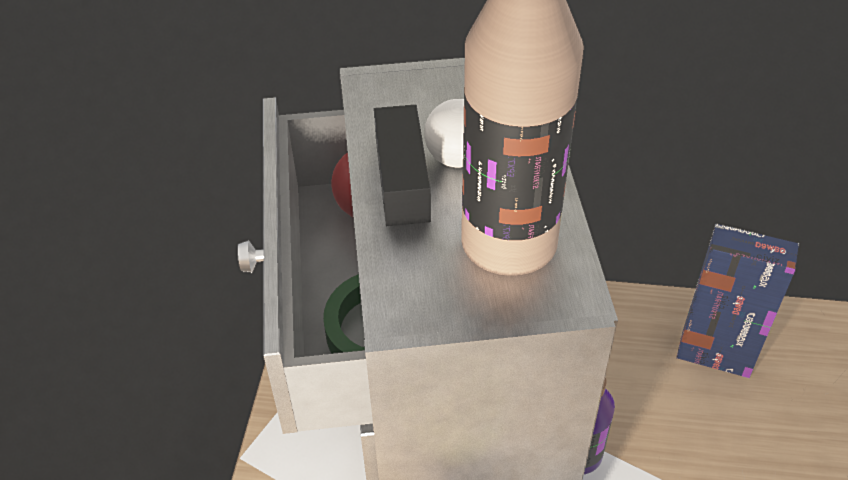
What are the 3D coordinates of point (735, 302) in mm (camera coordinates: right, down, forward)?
(341, 68, 1038)

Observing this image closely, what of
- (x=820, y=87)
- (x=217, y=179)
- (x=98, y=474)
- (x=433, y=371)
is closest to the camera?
(x=433, y=371)

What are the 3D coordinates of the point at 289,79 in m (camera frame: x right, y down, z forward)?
(-0.372, -0.443, 2.620)

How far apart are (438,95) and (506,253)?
22.3 cm

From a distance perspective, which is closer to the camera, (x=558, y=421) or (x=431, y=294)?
(x=431, y=294)

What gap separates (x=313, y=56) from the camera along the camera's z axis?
2.69m

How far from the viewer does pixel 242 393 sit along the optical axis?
1935 mm

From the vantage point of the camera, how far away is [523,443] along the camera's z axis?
2.622ft

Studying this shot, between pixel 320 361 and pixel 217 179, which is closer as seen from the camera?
pixel 320 361

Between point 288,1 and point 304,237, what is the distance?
2101 millimetres

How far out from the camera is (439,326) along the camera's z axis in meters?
0.69

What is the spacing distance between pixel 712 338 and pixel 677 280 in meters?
1.05

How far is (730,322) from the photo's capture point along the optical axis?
1063mm

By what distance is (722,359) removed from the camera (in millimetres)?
1113

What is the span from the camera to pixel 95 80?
2631 millimetres

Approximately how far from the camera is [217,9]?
2851 mm

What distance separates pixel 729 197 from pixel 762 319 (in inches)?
51.63
